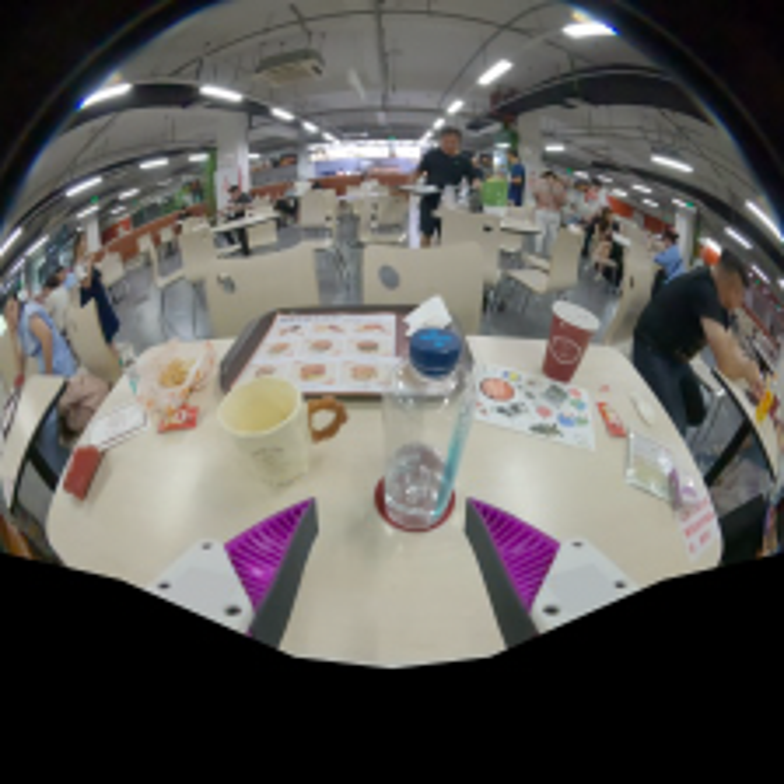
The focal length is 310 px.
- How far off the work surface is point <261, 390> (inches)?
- 3.5 in.
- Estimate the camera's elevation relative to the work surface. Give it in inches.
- 12.1 in.
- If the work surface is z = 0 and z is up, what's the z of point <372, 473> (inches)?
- 0.0 in.
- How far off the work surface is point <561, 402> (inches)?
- 0.0 in.
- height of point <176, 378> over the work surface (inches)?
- 1.2 in.
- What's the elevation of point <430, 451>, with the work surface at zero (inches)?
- 5.8 in.
